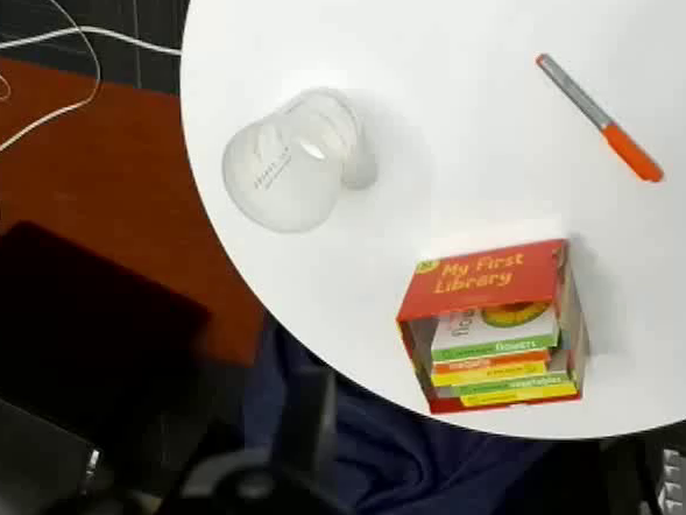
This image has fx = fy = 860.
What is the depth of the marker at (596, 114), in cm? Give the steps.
Real size ~ 14.0 cm
Edge pixels: (541, 54), (658, 182)
Size in the image = sqrt((658 - 541)**2 + (182 - 54)**2) = 173 px
Depth = focal length * real size / size in the image = 860 * 14.0 / 173 = 69.6 cm
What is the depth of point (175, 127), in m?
1.662
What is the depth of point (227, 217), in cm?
80.1
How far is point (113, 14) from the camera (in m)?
1.554
